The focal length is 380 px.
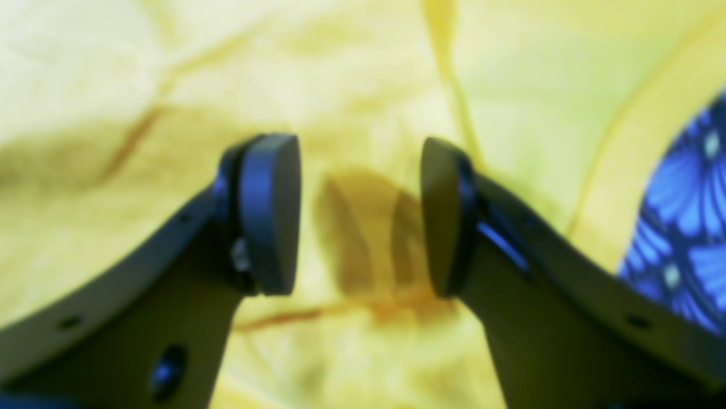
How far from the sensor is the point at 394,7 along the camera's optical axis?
0.128 metres

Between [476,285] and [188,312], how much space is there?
62 mm

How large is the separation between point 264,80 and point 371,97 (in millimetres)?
41

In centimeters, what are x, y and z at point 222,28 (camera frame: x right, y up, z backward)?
(-5.3, 6.7, -14.1)

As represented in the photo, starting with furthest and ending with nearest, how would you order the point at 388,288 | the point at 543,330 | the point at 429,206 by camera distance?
the point at 388,288, the point at 429,206, the point at 543,330

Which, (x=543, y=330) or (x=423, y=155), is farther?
(x=423, y=155)

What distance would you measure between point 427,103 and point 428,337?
0.258 ft

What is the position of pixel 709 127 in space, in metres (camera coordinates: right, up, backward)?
(0.101, 0.022, -0.110)

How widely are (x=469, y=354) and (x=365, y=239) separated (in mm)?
51

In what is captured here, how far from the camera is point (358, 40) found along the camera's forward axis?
131 mm

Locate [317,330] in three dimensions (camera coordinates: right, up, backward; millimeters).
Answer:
(-16, -45, -139)

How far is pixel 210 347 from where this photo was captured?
0.277 feet

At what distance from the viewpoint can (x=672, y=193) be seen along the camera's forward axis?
113 mm

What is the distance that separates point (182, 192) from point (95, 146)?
4.2 centimetres

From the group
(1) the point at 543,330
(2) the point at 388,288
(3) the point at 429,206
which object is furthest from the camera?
(2) the point at 388,288

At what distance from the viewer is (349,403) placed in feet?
0.449

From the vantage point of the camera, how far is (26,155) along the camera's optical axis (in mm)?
155

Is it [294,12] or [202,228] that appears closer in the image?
[202,228]

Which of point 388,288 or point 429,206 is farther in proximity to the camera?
point 388,288

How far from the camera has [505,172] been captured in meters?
0.124

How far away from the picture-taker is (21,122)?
0.534 ft

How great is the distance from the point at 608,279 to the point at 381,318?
0.082 metres

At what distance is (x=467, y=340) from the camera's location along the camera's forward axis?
12.8 centimetres
